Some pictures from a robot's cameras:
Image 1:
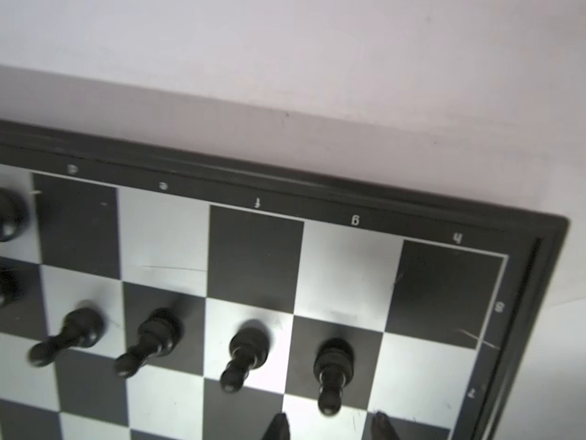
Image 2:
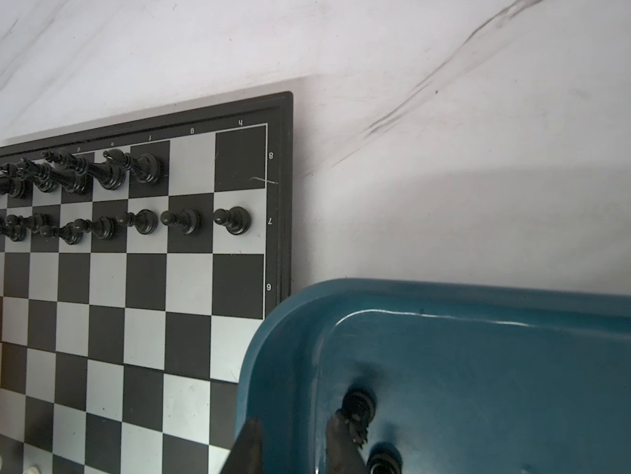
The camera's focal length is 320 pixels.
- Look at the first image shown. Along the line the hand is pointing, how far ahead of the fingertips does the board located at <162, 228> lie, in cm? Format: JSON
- {"value_cm": 5.0}
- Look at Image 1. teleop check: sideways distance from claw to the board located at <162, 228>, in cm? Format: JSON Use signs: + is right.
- {"right_cm": -6.1}
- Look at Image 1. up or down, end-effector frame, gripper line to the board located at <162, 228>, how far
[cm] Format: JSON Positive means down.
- {"down_cm": -4.1}
